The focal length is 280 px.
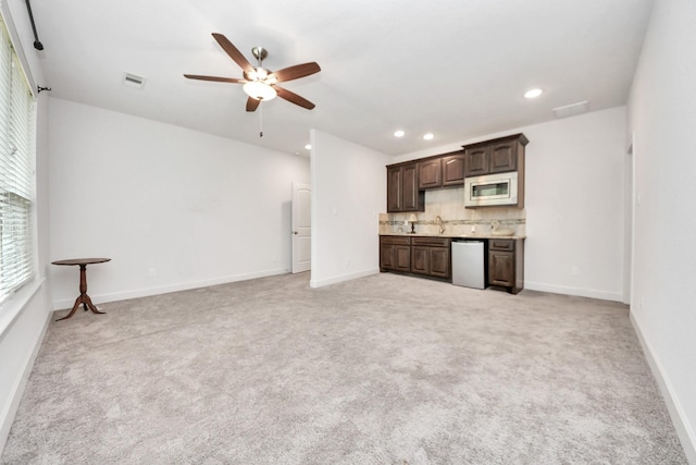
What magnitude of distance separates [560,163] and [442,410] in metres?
4.26

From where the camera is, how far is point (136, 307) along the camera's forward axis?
3547 mm

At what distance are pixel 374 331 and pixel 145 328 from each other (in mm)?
2342

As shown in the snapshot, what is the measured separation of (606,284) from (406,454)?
4.19 metres

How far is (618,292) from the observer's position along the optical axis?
376 cm

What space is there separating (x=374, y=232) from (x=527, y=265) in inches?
111

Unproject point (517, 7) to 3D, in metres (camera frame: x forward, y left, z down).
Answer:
(2.04, -1.24, -1.66)

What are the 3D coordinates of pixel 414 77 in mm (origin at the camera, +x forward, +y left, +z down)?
(3004, -724, -1673)

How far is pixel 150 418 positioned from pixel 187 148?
4.17 m

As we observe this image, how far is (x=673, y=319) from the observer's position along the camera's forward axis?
1.59 meters

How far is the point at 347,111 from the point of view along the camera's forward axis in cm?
391

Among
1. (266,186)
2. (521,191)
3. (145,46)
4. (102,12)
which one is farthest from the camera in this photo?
(266,186)

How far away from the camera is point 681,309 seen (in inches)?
57.9

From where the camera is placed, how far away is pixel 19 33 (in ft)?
6.71

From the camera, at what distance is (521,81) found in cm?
308

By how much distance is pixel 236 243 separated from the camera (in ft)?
17.1

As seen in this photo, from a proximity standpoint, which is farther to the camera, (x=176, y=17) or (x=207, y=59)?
(x=207, y=59)

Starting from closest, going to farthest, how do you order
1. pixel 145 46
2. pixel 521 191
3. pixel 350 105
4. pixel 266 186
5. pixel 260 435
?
pixel 260 435
pixel 145 46
pixel 350 105
pixel 521 191
pixel 266 186

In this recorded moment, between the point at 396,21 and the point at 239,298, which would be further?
the point at 239,298

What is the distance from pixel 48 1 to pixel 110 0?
0.45 meters

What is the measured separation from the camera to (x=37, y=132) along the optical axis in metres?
2.82

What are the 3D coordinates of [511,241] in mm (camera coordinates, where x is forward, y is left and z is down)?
(4172, -2462, 131)

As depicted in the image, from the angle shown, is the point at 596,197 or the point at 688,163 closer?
the point at 688,163
